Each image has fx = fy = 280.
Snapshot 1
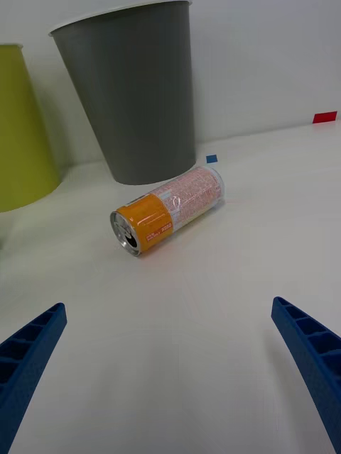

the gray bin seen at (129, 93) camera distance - 37.4 cm
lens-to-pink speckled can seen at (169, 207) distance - 28.9 cm
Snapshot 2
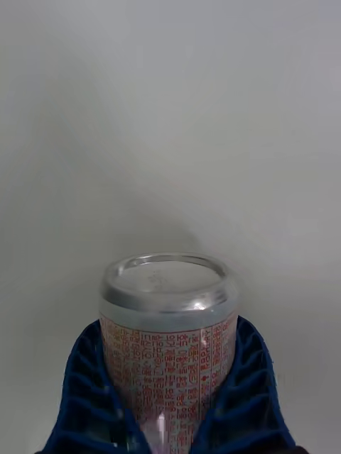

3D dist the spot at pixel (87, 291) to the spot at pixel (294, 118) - 13.7 cm
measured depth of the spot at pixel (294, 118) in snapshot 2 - 13.8 cm
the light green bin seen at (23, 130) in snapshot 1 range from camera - 43.8 cm
